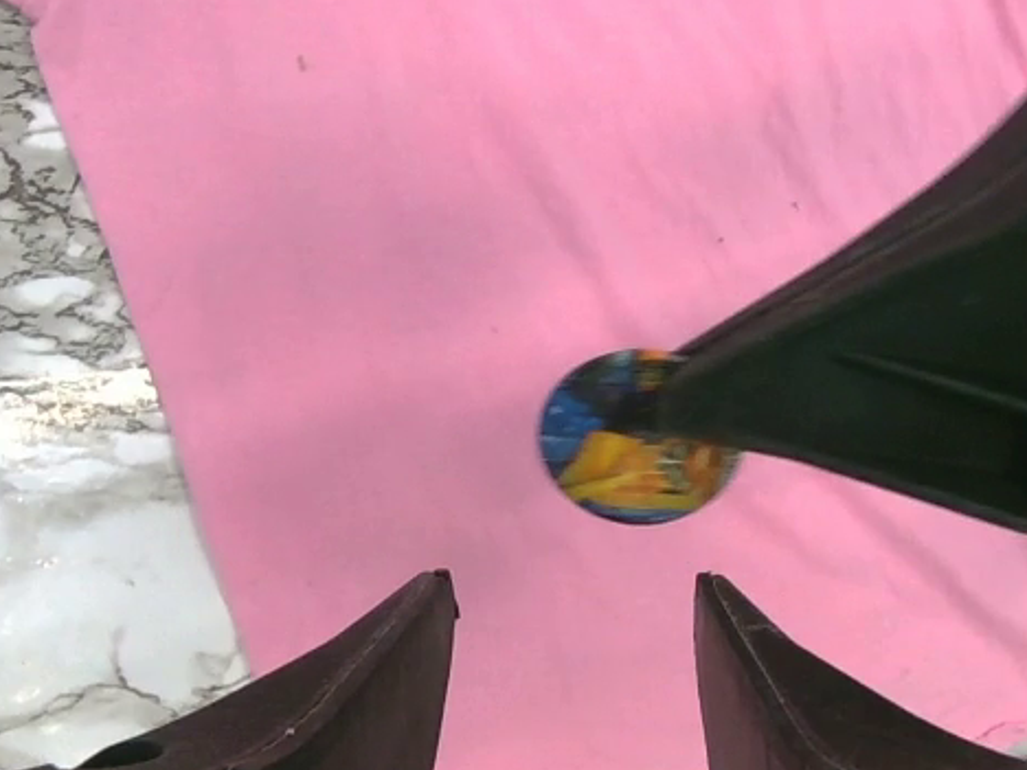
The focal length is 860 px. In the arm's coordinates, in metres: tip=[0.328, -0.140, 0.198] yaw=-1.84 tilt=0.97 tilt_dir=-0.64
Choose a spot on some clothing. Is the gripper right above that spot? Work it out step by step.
Clothing: pixel (404, 183)
Where the gripper would land: (355, 536)
Gap right in the picture: about 0.017 m
Gap up in the picture: about 0.128 m
Picture right, in the arm's axes = (cos(yaw), sin(yaw)) = (cos(-1.84), sin(-1.84)) = (-0.266, -0.964)
Picture up, in the arm's axes = (-sin(yaw), cos(yaw)) = (0.964, -0.266)
Move = gap right * picture right + gap up * picture up = 0.017 * (-0.266, -0.964) + 0.128 * (0.964, -0.266) = (0.119, -0.050) m
Target = tip + move = (0.328, -0.140) + (0.119, -0.050) = (0.447, -0.190) m
Length of the move = sqrt(0.119^2 + (-0.050)^2) = 0.129 m
Lined up (within 0.02 m)? 0.129 >= 0.02, so no
